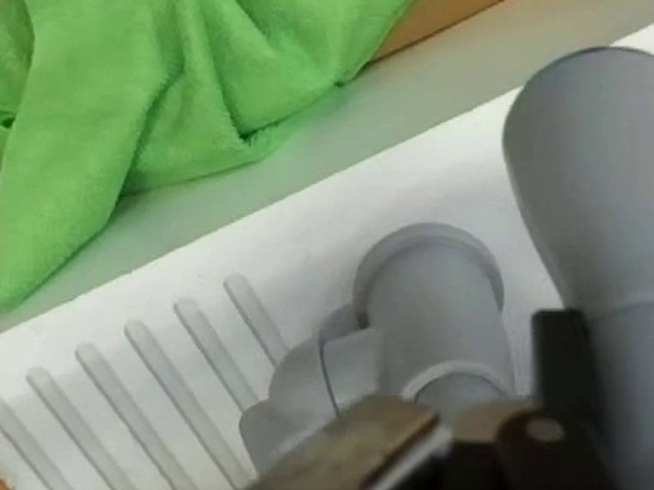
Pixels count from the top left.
Seen from the camera, which is farther off, the surface at (626, 204) or the surface at (364, 153)?
The surface at (364, 153), by depth.
Could you work out the distance between the surface at (626, 204) and the surface at (533, 48) (millimetres)?
I'd say 193 mm.
What distance is the surface at (485, 105) from the camera at (millimetres)?
The surface at (485, 105) sits about 337 mm away.
Compute the depth of the surface at (593, 269) in camera coordinates. I need it in millimetres.
Depth: 175 mm.
Find the distance between the surface at (267, 181) and the camera. I need it in millimetres.
Roughly 373 mm from the viewpoint.
How far away from the viewer does the surface at (533, 48) sit (millimetres)?
The surface at (533, 48) sits about 360 mm away.
the camera and the surface at (262, 12) more than 770 mm apart? Reply YES or NO.
NO.
